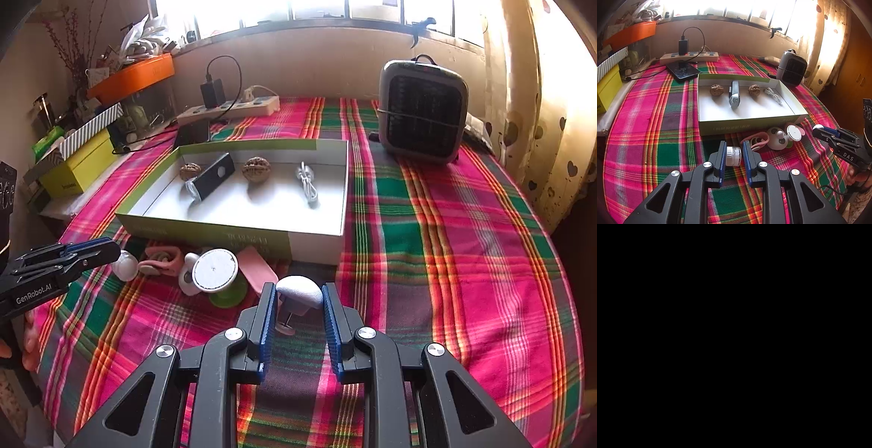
Can you tell if the spot at pixel (779, 101) is more than 350 millimetres away from the camera? Reply YES or NO.
NO.

I want the one farther from the camera, the spot at pixel (718, 82) or the small jar at (733, 156).
When the spot at pixel (718, 82) and the small jar at (733, 156) are compared by camera distance, the farther is the spot at pixel (718, 82).

Of the spot at pixel (724, 29) and the spot at pixel (718, 196), which lies nearer to the camera?
When the spot at pixel (724, 29) and the spot at pixel (718, 196) are compared by distance to the camera, the closer is the spot at pixel (718, 196).

Please give distance of the spot at pixel (724, 29) from the small jar at (733, 156). No need to be exact.
Measured point to point, the spot at pixel (724, 29) and the small jar at (733, 156) are 599 millimetres apart.

Tell me how far into the scene the spot at pixel (694, 36) sits, measured from the camera. No need to be exact.
The spot at pixel (694, 36) is at a depth of 405 millimetres.

In this picture, how far from the camera is the spot at pixel (788, 128)? No need to be exact.
The camera is separated from the spot at pixel (788, 128) by 173 millimetres.

Find the distance between the spot at pixel (715, 154) and the camera. No need to be exact.
The spot at pixel (715, 154) lies at roughly 94 millimetres from the camera.

